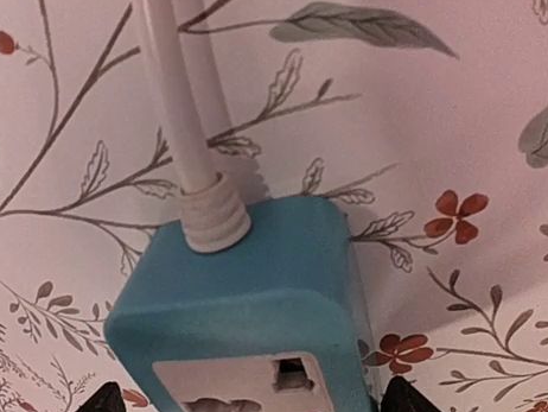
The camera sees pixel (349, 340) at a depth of 65 millimetres.
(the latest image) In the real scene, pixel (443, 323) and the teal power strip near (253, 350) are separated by 60 millimetres, point to point.
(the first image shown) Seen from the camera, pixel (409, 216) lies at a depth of 87 millimetres.
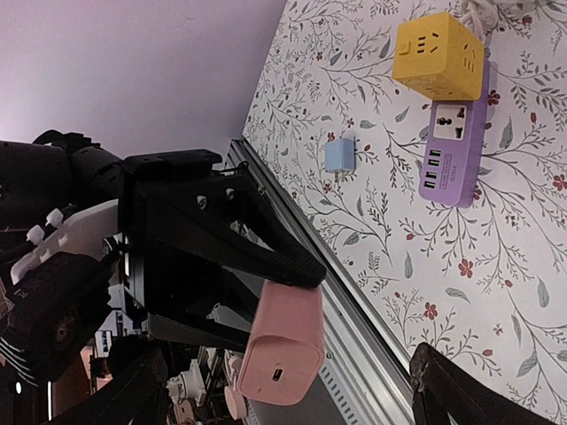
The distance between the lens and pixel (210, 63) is 669 millimetres.
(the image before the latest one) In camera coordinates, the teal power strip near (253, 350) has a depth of 68 millimetres.
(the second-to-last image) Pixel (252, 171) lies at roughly 86 millimetres from the camera.
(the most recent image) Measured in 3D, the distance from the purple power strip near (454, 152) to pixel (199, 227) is 234 millimetres.
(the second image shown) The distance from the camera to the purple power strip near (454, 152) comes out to 245 millimetres.
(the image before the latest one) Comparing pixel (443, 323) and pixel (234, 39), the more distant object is pixel (443, 323).
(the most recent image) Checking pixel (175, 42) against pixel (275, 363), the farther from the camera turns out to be pixel (175, 42).
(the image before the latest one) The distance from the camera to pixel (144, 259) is 82 millimetres.
